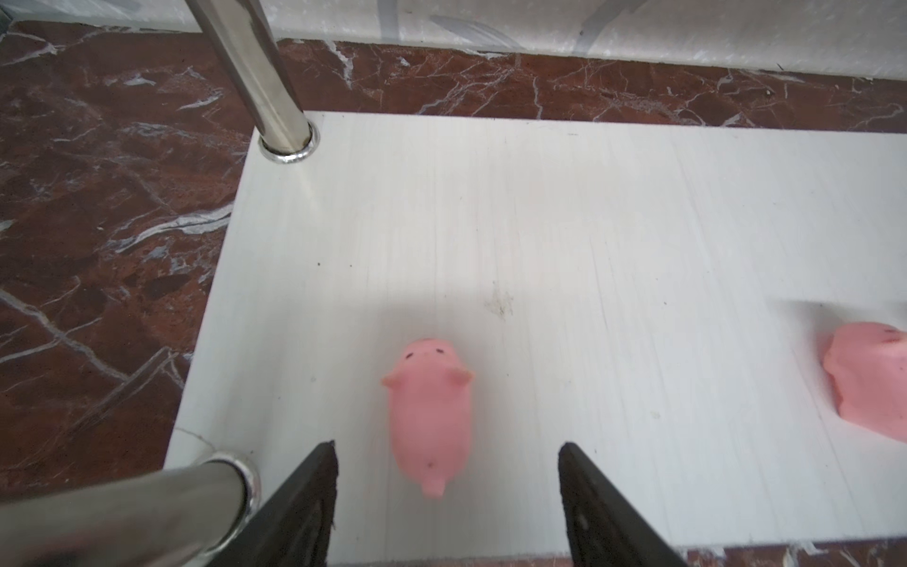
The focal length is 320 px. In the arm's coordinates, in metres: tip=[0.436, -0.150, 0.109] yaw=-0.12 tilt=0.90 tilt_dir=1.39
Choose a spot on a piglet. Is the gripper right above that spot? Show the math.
Piglet: pixel (430, 390)
Where the gripper would land: (447, 464)
Error right in the image ≈ -0.006 m
Error up in the image ≈ 0.021 m
Image right, in the arm's axes = (cos(yaw), sin(yaw)) = (cos(-0.12), sin(-0.12)) = (0.993, -0.120)
Image up, in the arm's axes = (-sin(yaw), cos(yaw)) = (0.120, 0.993)
Move = error right * image right + error up * image up = -0.006 * (0.993, -0.120) + 0.021 * (0.120, 0.993) = (-0.003, 0.022) m
Target = tip + move = (0.436, -0.150) + (-0.003, 0.022) = (0.433, -0.128) m
Length of the move = sqrt((-0.003)^2 + 0.022^2) = 0.022 m
Lined up (within 0.02 m)? 0.022 >= 0.02, so no
